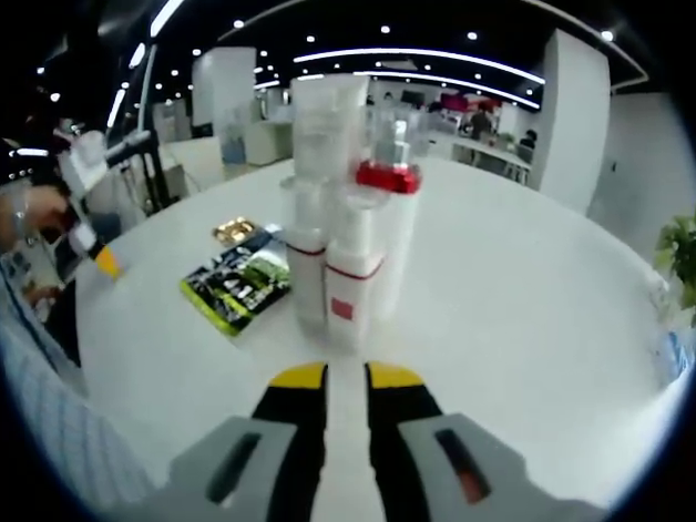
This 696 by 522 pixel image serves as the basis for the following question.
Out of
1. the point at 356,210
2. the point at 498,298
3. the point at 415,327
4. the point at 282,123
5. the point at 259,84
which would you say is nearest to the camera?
the point at 356,210

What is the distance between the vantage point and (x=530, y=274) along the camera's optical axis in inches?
10.29

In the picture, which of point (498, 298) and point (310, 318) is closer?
point (310, 318)

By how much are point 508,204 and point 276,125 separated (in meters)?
3.58

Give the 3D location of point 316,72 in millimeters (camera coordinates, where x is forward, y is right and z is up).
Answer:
(4232, -760, 4556)

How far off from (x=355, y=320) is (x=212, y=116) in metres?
4.39

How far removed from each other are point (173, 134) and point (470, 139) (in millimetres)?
5370

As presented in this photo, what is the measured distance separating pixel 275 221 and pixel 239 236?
0.211 feet

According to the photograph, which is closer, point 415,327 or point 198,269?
point 415,327

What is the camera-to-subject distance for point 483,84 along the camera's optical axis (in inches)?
127.38

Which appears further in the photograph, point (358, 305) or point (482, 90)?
point (482, 90)

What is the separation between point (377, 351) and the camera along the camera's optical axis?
0.18 m

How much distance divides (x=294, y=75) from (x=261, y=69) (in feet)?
2.80

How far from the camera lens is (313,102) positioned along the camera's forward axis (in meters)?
0.12

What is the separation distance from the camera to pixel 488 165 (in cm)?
243.2

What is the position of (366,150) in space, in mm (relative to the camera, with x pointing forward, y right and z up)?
(130, 11, 67)

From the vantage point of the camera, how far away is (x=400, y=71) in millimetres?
3825

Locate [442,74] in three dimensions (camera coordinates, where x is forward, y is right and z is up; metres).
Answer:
(3.518, 2.053, 4.028)

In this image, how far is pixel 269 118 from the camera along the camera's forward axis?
2.99m

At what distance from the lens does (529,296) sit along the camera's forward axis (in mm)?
226

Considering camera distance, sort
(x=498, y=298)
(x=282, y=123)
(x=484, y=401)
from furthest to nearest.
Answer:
(x=282, y=123)
(x=498, y=298)
(x=484, y=401)

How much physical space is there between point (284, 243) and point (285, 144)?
3688mm

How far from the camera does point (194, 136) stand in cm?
324.5
